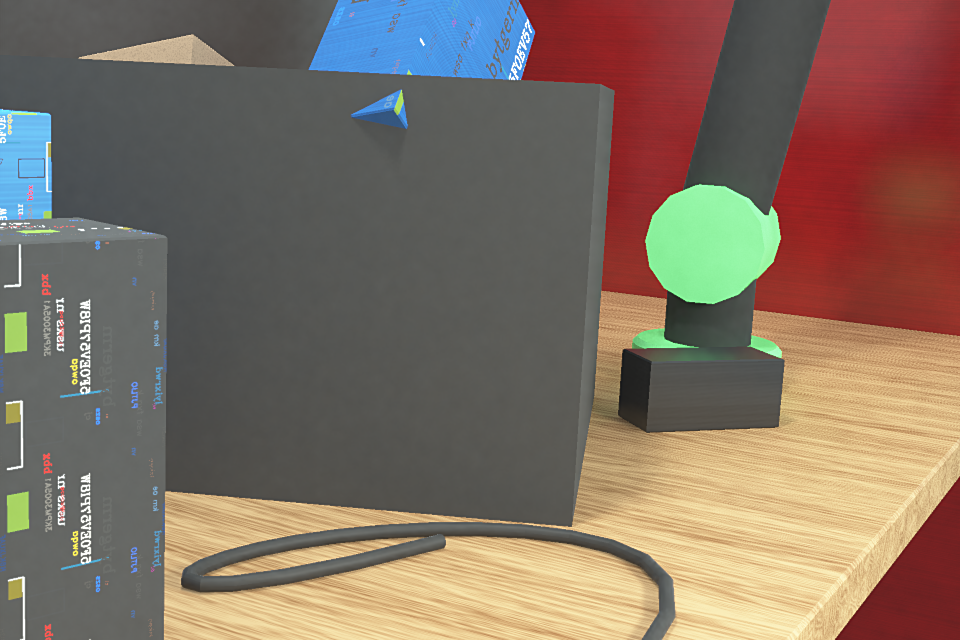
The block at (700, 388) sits 33 inches from the camera.
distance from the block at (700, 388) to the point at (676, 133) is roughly 24 inches
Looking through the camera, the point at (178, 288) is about 26 inches away.
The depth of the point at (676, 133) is 55 inches.
